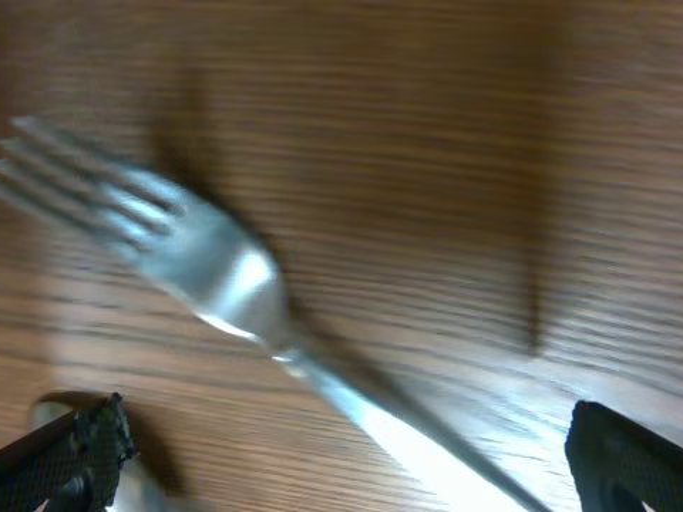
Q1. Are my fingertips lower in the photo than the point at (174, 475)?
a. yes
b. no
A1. b. no

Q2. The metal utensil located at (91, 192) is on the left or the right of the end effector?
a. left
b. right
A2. a. left

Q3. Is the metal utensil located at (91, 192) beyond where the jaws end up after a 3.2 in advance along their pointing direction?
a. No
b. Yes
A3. a. No

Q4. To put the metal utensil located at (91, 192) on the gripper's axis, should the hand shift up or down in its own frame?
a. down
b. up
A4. b. up

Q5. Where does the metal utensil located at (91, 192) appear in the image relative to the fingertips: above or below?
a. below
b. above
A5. b. above

